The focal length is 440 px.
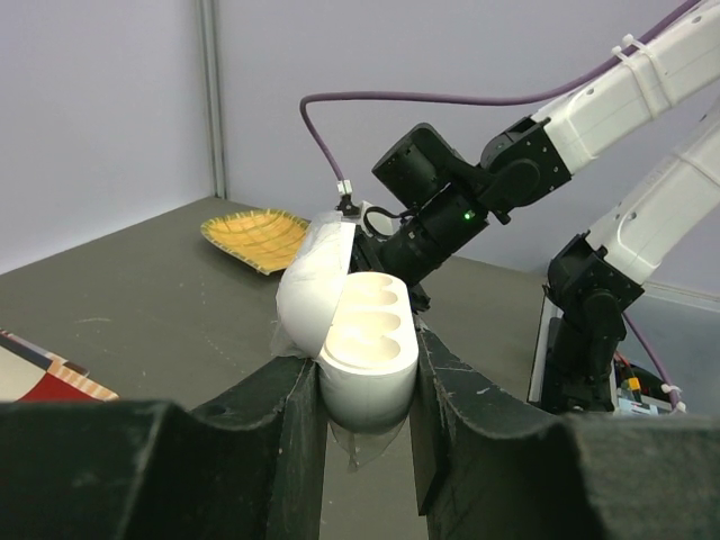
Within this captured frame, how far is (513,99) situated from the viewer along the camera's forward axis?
0.578m

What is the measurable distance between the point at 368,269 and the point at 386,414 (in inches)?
14.14

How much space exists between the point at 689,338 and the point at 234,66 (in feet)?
3.009

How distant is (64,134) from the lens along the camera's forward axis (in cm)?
67.7

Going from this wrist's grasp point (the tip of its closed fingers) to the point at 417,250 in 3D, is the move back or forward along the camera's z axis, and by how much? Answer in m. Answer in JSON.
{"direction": "forward", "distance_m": 0.287}

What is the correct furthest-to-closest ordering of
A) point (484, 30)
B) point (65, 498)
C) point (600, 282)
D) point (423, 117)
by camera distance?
point (423, 117)
point (484, 30)
point (600, 282)
point (65, 498)

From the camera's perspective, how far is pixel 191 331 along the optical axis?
1.732ft

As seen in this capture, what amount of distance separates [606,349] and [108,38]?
2.775ft

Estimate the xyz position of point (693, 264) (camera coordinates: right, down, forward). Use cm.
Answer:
(51.9, -0.9, 68.8)

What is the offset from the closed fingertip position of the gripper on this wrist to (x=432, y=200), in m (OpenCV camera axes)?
(0.065, -0.088, 0.282)

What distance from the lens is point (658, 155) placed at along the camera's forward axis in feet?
2.152

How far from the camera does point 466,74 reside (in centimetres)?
71.5

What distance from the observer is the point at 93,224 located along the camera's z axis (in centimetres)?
75.6

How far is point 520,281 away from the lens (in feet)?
2.316

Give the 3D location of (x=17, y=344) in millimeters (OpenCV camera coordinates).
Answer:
(-374, 80, 466)

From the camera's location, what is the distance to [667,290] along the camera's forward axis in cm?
69.8

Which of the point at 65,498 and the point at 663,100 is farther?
the point at 663,100

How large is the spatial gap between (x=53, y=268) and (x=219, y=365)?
35.3 centimetres

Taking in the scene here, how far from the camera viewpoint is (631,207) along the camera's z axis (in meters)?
0.416

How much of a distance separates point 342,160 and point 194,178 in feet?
1.102

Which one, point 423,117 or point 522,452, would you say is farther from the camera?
point 423,117

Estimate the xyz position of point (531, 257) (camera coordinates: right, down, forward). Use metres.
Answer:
(0.302, -0.025, 0.799)

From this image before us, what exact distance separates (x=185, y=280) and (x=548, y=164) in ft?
1.647

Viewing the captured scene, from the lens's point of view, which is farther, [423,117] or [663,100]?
[423,117]

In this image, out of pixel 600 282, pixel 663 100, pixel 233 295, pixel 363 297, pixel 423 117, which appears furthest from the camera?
pixel 423 117

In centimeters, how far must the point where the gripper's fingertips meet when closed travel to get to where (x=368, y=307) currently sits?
3.4

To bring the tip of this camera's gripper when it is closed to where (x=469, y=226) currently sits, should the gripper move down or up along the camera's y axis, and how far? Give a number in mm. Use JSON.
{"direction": "up", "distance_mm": 61}
